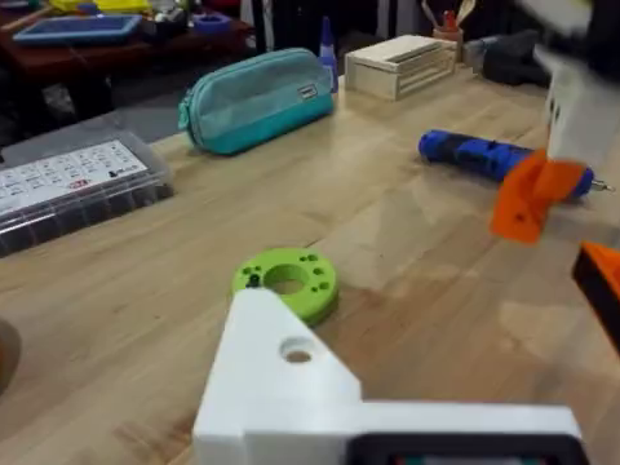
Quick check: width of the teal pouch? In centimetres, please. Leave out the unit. 10.2
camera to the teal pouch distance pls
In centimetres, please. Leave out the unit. 63.1
